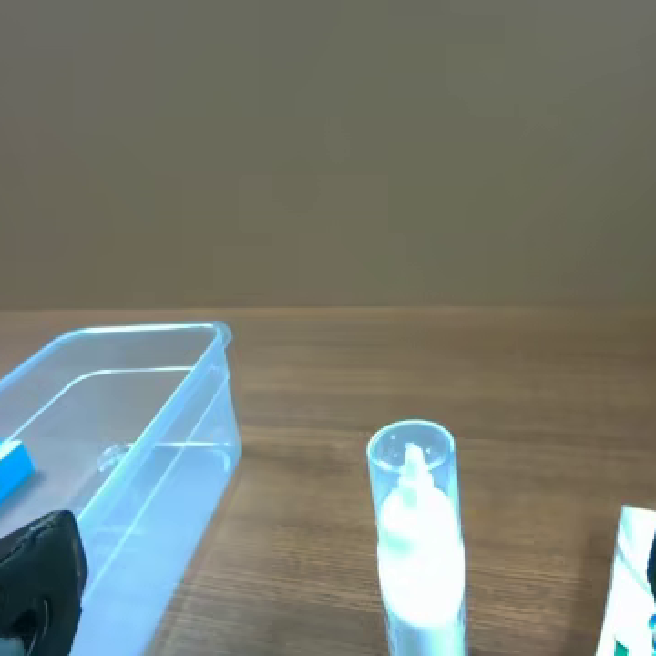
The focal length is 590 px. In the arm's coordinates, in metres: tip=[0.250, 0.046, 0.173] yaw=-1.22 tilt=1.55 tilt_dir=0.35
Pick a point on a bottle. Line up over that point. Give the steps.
Bottle: pixel (410, 445)
Spot straight below the gripper: below the image
Error right in the image ≈ 0.004 m
Error up in the image ≈ 0.088 m
Image right, in the arm's axes = (cos(yaw), sin(yaw)) = (cos(-1.22), sin(-1.22)) = (0.344, -0.939)
Image up, in the arm's axes = (-sin(yaw), cos(yaw)) = (0.939, 0.344)
Move = error right × image right + error up × image up = 0.004 × (0.344, -0.939) + 0.088 × (0.939, 0.344) = (0.084, 0.027) m
New position = tip + move = (0.250, 0.046) + (0.084, 0.027) = (0.334, 0.073) m
Length of the move = √(0.084² + 0.027²) = 0.088 m
Lined up to begin with (within 0.02 m)? 0.088 ≥ 0.02, so no
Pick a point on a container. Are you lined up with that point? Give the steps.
Container: pixel (115, 407)
Spot straight below the gripper: below the image
Error right in the image ≈ -0.211 m
Error up in the image ≈ 0.291 m
Image right, in the arm's axes = (cos(yaw), sin(yaw)) = (cos(-1.22), sin(-1.22)) = (0.344, -0.939)
Image up, in the arm's axes = (-sin(yaw), cos(yaw)) = (0.939, 0.344)
Move = error right × image right + error up × image up = -0.211 × (0.344, -0.939) + 0.291 × (0.939, 0.344) = (0.201, 0.298) m
New position = tip + move = (0.250, 0.046) + (0.201, 0.298) = (0.451, 0.344) m
Length of the move = √(0.201² + 0.298²) = 0.359 m
Lined up (within 0.02 m)? 0.359 ≥ 0.02, so no
